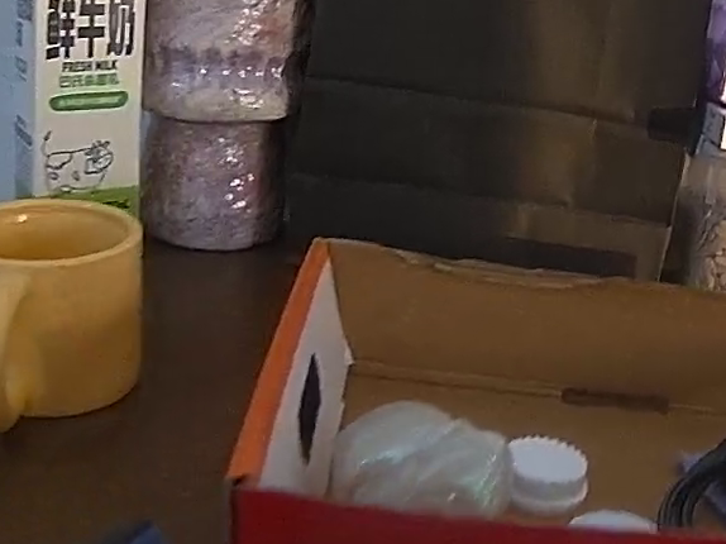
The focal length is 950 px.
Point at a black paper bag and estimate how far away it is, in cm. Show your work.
Location: (507, 58)
Edges: (316, 2), (703, 63)
Span in pixels = sqrt((703 - 316)^2 + (63 - 2)^2) = 392 px
Physical span: about 25.4 cm
Depth = focal length * physical span / span in pixels = 950 * 25.4 / 392 = 61.6 cm
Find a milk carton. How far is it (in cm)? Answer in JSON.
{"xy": [79, 30], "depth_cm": 52.1}
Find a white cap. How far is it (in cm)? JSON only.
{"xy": [549, 476], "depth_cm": 38.8}
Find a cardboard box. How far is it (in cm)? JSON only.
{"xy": [634, 372], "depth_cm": 49.2}
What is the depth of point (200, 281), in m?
0.581
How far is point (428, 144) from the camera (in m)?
0.614
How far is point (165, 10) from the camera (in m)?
0.565
